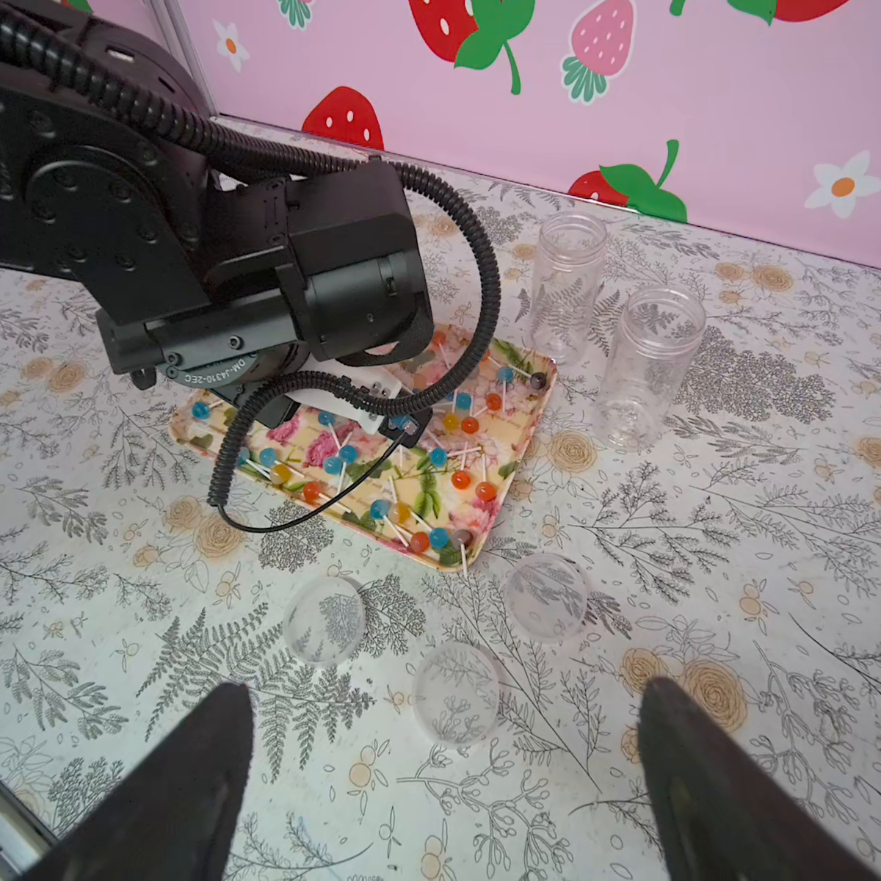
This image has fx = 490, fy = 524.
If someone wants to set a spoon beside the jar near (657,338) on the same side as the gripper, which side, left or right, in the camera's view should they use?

left

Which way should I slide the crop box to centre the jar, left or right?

right

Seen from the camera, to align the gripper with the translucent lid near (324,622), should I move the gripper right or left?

left

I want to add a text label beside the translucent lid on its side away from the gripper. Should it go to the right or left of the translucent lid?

left

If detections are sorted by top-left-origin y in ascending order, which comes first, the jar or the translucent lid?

the jar

